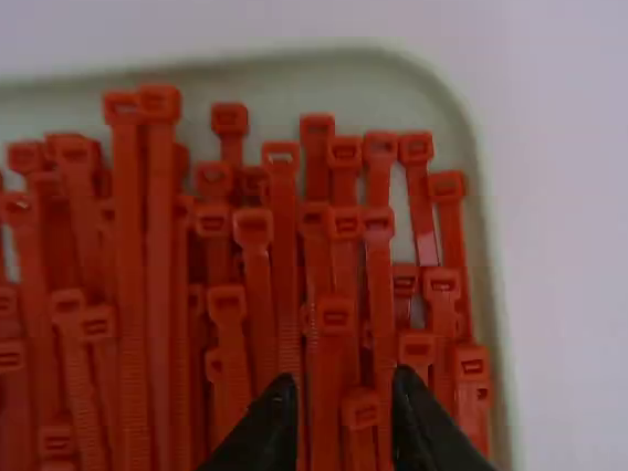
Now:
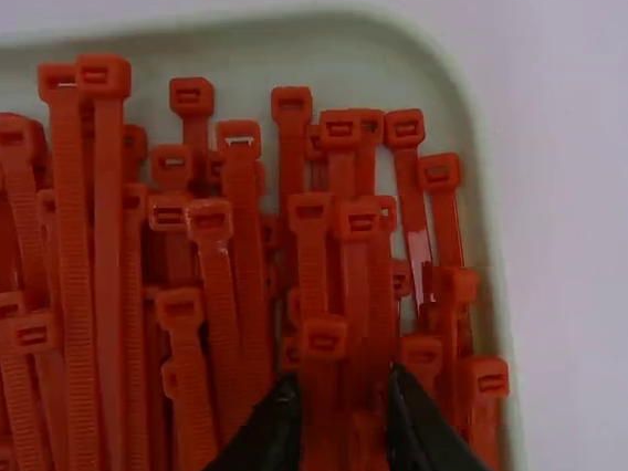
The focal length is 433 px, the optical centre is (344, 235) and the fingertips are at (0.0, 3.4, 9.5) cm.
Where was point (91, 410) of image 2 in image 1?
[141, 393]
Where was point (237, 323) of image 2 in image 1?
[275, 317]
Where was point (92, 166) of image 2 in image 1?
[146, 180]
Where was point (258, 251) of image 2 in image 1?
[293, 254]
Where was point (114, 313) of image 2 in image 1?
[164, 307]
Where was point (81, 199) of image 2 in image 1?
[137, 209]
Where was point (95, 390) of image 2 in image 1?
[145, 375]
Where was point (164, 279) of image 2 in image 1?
[204, 278]
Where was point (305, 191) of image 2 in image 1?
[331, 203]
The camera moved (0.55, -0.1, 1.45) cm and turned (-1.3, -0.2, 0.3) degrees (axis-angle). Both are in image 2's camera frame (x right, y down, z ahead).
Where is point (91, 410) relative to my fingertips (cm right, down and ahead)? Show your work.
Same point in image 1: (141, 393)
Lens distortion: small
With the camera's turn undone = (141, 393) rotated by (1.3, 0.2, -0.3) degrees = (145, 383)
Parallax in x = 145 - 91 = 54 px
Pixels from centre = 145 - 344 = -199 px
Depth = (focal length × move right - pixels from centre × move ahead) / parallax = (433 × 0.55 - (-199) × 1.45) / 54 = (238.15 - (-288.55)) / 54 = 526.7 / 54 = 9.8 cm
Right of the camera = (x - centre x) × depth / focal length = (91 - 344) × 9.8 / 433 = -5.7 cm
Down from the camera = (y - centre y) × depth / focal length = (410 - 235) × 9.8 / 433 = 4.0 cm
From the fingertips = (right, down, depth) - fingertips = (-5.7, 4.0, 9.8) - (0.0, 3.4, 9.5) = (-5.7, 0.6, 0.3) cm
Between the fingers? no
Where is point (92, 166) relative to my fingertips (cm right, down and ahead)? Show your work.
Same point in image 1: (146, 180)
Lens distortion: small
With the camera's turn undone = (146, 180) rotated by (1.3, 0.2, -0.3) degrees = (147, 171)
Parallax in x = 147 - 92 = 55 px
Pixels from centre = 147 - 344 = -197 px
Depth = (focal length × move right - pixels from centre × move ahead) / parallax = (433 × 0.55 - (-197) × 1.45) / 55 = (238.15 - (-285.65)) / 55 = 523.8 / 55 = 9.5 cm
Right of the camera = (x - centre x) × depth / focal length = (92 - 344) × 9.5 / 433 = -5.5 cm
Down from the camera = (y - centre y) × depth / focal length = (166 - 235) × 9.5 / 433 = -1.5 cm
From the fingertips = (right, down, depth) - fingertips = (-5.5, -1.5, 9.5) - (0.0, 3.4, 9.5) = (-5.5, -4.9, 0.0) cm
Between the fingers? no
